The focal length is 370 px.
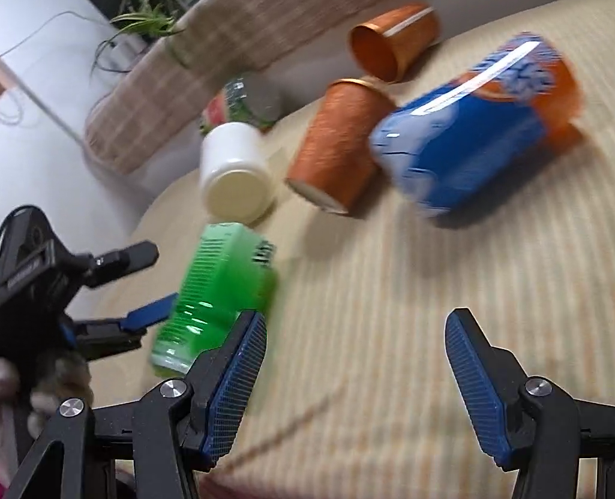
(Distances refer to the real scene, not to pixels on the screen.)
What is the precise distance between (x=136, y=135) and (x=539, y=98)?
0.618 meters

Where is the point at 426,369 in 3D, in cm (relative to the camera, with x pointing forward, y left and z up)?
(17.2, -5.8, -6.1)

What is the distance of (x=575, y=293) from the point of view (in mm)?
138

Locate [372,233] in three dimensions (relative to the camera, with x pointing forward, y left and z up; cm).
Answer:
(24.8, -4.4, 1.1)

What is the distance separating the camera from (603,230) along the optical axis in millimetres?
140

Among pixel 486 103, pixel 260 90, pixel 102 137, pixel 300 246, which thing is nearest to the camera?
pixel 486 103

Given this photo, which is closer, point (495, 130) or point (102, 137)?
point (495, 130)

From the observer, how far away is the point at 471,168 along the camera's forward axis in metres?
0.179

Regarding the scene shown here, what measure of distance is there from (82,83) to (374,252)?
2.459 feet

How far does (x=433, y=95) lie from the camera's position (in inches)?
7.21

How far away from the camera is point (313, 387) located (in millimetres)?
209

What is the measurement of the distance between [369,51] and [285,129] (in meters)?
0.142

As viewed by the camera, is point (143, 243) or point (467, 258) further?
point (143, 243)

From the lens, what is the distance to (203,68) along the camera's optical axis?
1.519 feet

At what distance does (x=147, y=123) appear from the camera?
22.03 inches

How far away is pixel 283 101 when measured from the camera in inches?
19.24

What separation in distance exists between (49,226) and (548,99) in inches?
14.83

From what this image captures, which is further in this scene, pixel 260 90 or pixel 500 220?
pixel 260 90

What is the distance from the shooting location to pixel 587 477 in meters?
0.094

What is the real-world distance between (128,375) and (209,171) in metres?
0.241

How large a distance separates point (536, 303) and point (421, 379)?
68mm

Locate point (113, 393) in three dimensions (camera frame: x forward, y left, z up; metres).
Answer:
(0.362, 0.227, -0.167)

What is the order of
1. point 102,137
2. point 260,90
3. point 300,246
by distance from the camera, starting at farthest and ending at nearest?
1. point 102,137
2. point 260,90
3. point 300,246
